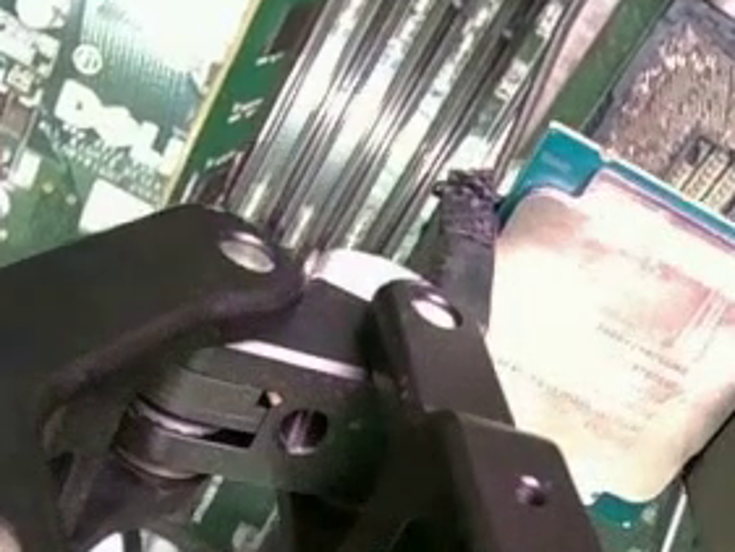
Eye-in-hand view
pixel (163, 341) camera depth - 9 centimetres
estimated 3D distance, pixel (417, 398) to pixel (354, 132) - 11 centimetres
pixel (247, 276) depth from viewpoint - 10 centimetres
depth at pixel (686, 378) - 14 centimetres
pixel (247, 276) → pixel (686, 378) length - 7 centimetres
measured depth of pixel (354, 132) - 20 centimetres
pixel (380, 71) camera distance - 20 centimetres
